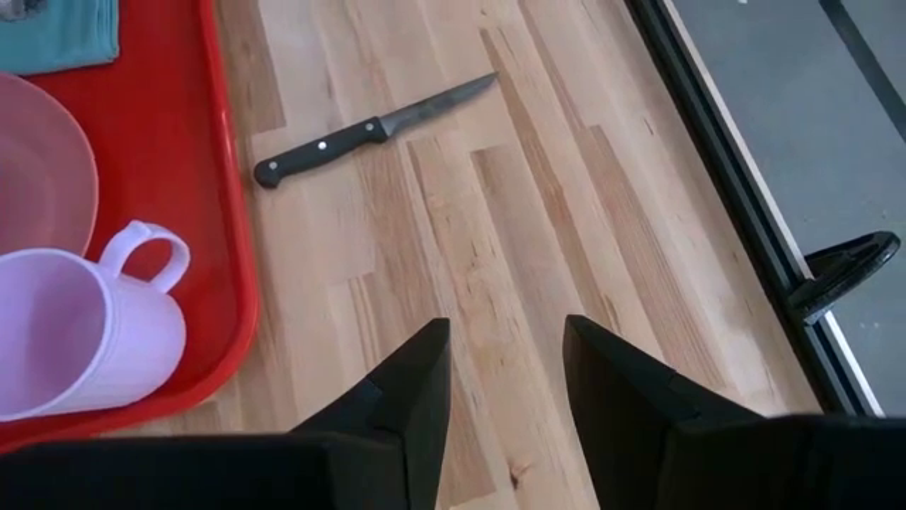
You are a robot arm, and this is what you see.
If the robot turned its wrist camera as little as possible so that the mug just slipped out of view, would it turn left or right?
right
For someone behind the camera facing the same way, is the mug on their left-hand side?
yes
